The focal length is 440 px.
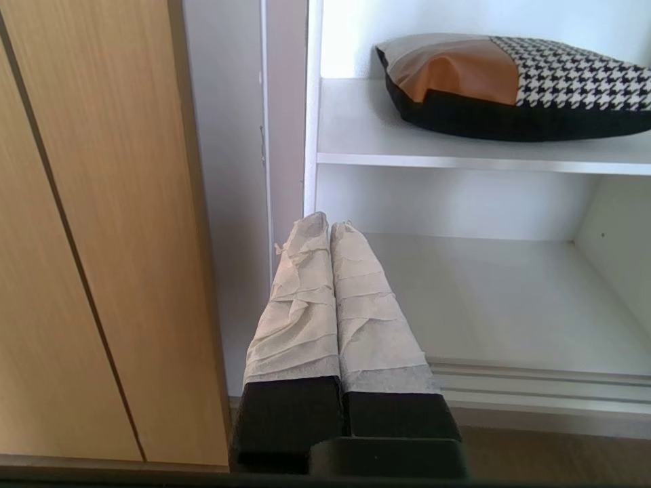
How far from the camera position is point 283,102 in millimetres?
552

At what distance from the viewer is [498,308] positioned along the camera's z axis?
1111 millimetres

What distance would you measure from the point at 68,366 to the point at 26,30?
1.414 feet

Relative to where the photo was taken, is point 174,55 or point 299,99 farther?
point 299,99

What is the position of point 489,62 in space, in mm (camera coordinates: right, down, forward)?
(252, -282, 709)

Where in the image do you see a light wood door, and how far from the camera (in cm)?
(17,238), 45.7 cm

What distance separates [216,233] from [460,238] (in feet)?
2.881

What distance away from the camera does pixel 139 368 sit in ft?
1.918

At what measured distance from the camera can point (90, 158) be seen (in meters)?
0.414

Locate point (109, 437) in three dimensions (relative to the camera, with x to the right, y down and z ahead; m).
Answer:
(-0.365, 0.327, 0.700)

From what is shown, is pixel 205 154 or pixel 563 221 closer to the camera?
pixel 205 154

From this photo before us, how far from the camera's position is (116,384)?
1.977 feet

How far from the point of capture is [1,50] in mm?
357

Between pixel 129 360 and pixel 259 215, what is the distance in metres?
0.271

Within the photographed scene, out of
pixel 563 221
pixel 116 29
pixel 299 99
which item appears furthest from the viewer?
pixel 563 221

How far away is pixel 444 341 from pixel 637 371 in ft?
1.236

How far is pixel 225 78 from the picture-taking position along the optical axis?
1.716ft

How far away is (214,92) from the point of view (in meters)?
0.531
